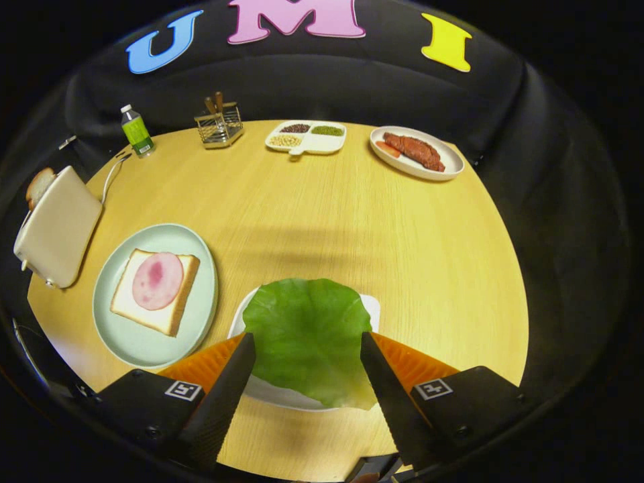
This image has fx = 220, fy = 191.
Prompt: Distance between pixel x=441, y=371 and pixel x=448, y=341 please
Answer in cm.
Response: 15.8

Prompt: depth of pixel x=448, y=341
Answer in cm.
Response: 19.8

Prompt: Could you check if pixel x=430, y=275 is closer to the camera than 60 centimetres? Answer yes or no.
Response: Yes

